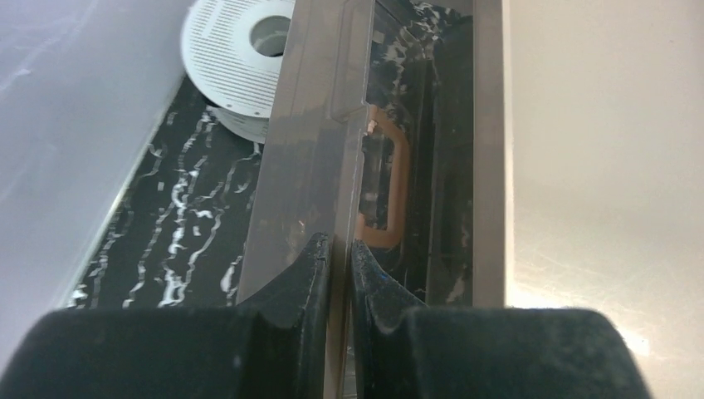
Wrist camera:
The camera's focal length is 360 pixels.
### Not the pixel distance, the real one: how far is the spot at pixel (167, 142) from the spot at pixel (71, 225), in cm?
13.2 centimetres.

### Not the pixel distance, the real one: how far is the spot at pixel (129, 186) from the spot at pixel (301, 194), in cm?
33.5 centimetres.

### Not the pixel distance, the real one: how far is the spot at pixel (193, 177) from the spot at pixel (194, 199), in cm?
2.6 centimetres.

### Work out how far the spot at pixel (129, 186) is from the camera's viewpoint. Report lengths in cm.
40.7 centimetres.

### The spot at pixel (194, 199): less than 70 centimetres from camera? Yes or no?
Yes.

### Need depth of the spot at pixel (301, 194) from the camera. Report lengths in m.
0.162 metres.

